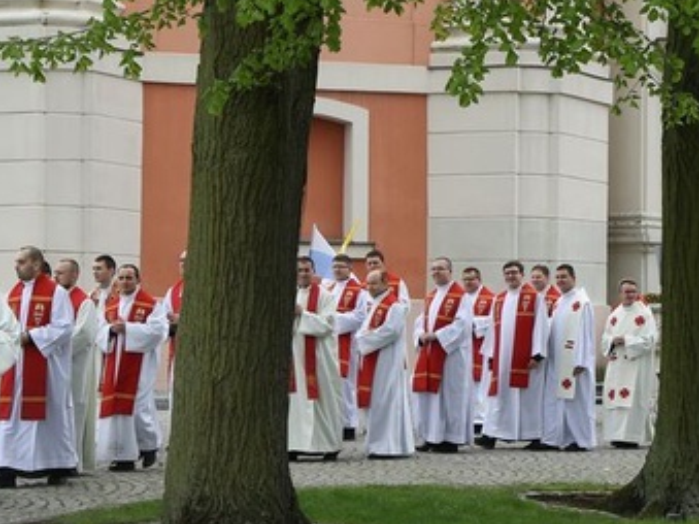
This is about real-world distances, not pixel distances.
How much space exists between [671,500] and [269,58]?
4431 millimetres

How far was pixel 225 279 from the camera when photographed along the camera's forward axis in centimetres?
1320

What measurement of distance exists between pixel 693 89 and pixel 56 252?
11362 mm

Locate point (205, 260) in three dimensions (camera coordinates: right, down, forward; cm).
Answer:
(-82, -1, 1328)

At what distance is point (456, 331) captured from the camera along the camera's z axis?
73.7 feet

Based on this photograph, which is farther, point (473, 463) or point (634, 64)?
point (473, 463)

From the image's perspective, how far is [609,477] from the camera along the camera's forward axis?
18.9 metres

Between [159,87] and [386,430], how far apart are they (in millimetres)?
6945

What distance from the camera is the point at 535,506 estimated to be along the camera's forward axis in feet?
51.6

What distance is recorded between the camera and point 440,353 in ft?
73.6

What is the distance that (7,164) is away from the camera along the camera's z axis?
82.0 ft

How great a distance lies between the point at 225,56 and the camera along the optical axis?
519 inches

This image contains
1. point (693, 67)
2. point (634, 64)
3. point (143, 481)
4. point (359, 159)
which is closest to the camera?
point (634, 64)

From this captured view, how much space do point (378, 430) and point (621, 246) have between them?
10.8m

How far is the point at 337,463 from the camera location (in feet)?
66.3

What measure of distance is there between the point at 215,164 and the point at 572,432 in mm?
10364

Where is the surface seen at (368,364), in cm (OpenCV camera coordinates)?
(17, 93, 2130)

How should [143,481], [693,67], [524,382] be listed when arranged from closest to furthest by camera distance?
[693,67] < [143,481] < [524,382]

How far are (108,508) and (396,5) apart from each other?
13.8 feet

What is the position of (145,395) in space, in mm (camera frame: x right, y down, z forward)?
(-1724, 1123, 19814)

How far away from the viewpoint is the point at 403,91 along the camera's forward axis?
28073mm

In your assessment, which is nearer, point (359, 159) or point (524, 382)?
point (524, 382)
